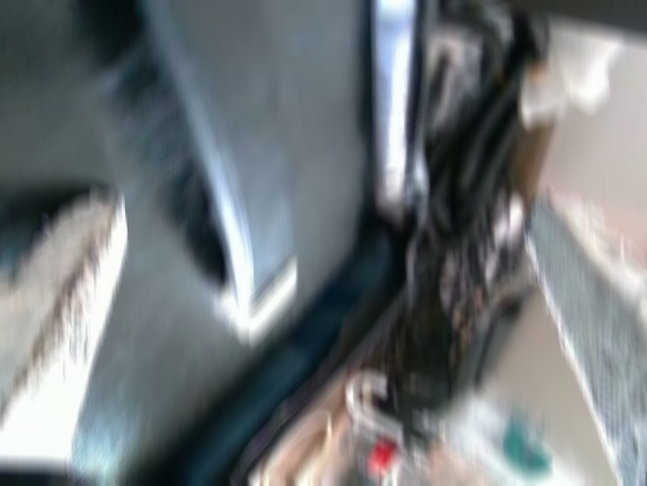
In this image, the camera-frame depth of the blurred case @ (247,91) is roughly 14.1 cm.
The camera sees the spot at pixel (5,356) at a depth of 7.2 cm.
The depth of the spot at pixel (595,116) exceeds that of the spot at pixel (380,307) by 62.7 cm.
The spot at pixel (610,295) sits 9.6 cm from the camera.
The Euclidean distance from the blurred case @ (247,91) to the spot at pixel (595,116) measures 89.1 cm.
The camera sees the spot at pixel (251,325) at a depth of 20.1 cm.
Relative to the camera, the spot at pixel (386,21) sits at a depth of 18.9 cm.
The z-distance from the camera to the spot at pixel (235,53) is 13.2 cm.
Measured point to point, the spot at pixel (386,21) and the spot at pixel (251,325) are 11.9 cm apart.
